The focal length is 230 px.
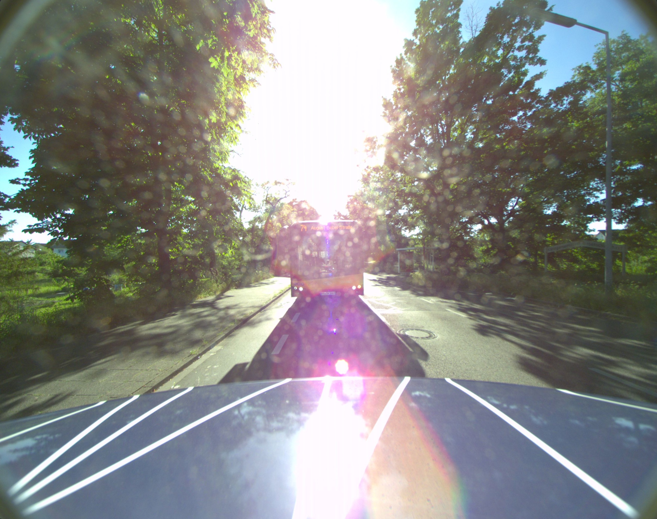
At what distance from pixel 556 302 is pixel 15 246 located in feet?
67.8

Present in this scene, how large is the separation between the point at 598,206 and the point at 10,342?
19.9 meters

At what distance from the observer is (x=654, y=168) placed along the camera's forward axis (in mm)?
8345

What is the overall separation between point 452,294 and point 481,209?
13.0 metres

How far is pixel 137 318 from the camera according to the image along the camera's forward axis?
19.8 feet

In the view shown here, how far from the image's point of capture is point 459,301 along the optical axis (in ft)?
29.2

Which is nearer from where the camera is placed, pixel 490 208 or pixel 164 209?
pixel 164 209

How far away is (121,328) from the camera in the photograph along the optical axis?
18.0ft

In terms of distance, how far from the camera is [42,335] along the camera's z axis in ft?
14.6

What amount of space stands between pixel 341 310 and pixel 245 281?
887cm

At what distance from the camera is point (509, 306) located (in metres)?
7.93

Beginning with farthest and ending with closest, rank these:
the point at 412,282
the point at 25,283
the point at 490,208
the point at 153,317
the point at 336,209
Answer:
the point at 336,209
the point at 490,208
the point at 412,282
the point at 25,283
the point at 153,317

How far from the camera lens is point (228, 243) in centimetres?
1196

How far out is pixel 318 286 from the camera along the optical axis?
25.2 feet

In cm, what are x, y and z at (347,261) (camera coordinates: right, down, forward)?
(71, -2, 910)

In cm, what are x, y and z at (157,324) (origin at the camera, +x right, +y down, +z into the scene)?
(-441, 160, 589)

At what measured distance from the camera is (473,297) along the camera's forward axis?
31.7ft

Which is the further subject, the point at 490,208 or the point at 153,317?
the point at 490,208

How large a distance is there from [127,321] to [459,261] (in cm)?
3346

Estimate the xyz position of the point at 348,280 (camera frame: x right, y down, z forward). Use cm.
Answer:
(64, 63, 798)

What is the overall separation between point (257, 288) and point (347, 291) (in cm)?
684

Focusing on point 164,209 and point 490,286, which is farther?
point 490,286

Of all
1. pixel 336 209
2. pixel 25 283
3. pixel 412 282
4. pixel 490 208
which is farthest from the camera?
pixel 336 209
